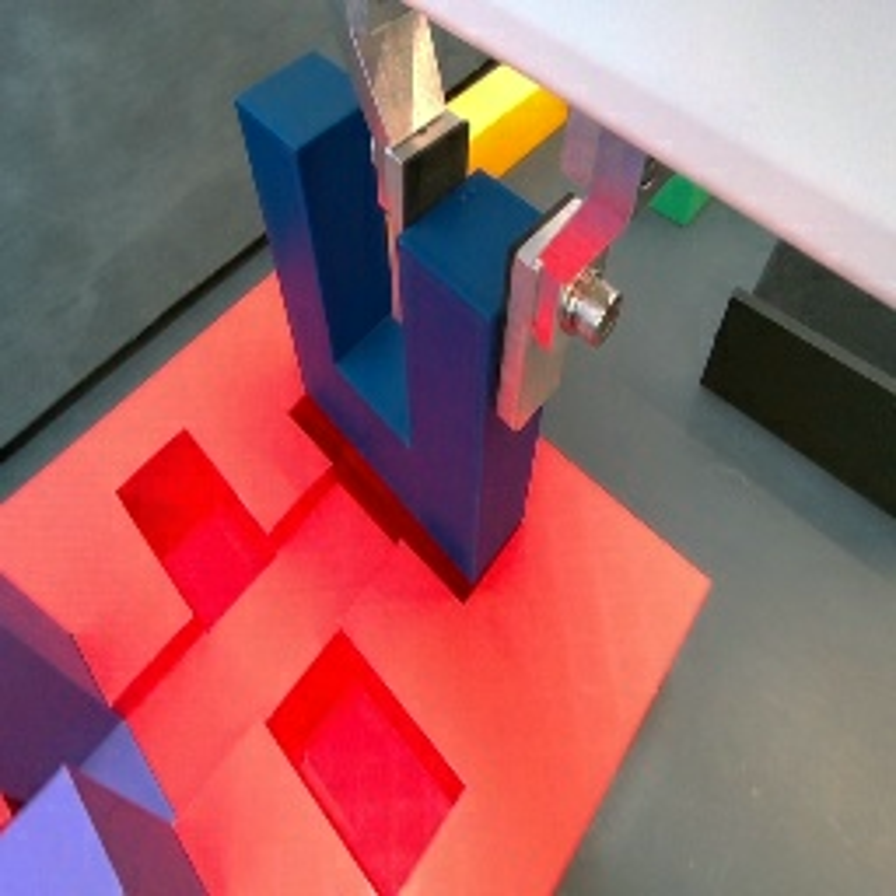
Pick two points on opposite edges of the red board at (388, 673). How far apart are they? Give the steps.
Actual span ≈ 23.5 cm
Opposite edges: (51, 470), (599, 801)
Span in pixels = √((599 - 51)² + (801 - 470)²) = 640 px
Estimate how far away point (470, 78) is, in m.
0.478
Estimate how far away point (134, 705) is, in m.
0.193
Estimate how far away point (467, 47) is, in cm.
46.6
